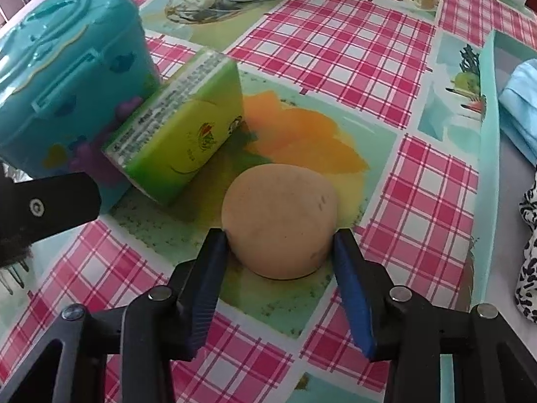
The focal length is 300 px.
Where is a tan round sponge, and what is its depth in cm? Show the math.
Position in the image: (277, 209)
Endpoints: (222, 216), (336, 226)
Size in the image = √((336 − 222)² + (226 − 216)²) = 114 px
True size ≈ 4.5 cm
Distance = focal length × true size / size in the image = 300 × 4.5 / 114 = 11.8 cm
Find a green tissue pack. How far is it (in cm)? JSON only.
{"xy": [174, 133], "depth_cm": 10.9}
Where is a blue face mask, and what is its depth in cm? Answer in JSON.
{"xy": [525, 111], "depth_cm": 12.6}
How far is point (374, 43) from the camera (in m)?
0.196
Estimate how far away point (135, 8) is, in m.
0.095
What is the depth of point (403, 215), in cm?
13.2
